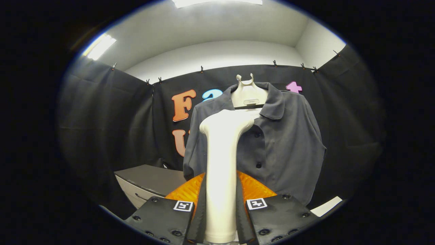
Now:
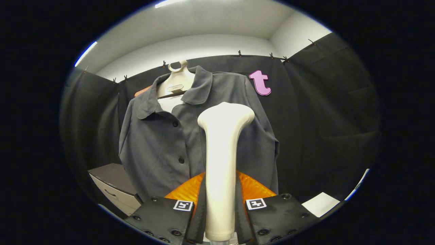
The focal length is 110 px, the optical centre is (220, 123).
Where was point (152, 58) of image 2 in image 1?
[185, 61]
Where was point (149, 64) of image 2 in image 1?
[182, 67]
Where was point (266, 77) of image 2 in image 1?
[300, 88]
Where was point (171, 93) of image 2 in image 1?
[245, 105]
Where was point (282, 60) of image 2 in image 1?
[312, 70]
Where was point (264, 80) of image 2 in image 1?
[299, 91]
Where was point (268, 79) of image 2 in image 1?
[302, 90]
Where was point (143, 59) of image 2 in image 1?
[176, 62]
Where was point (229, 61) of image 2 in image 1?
[267, 71]
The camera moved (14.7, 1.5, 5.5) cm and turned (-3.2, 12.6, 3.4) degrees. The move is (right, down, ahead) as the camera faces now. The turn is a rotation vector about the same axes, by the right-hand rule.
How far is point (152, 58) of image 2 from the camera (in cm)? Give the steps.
Same point in image 1: (185, 61)
Lens distortion: too large to triangulate
Estimated depth ≈ 98.7 cm
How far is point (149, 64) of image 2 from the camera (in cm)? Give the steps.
Same point in image 1: (182, 67)
Lens distortion: too large to triangulate
Estimated depth ≈ 97.2 cm
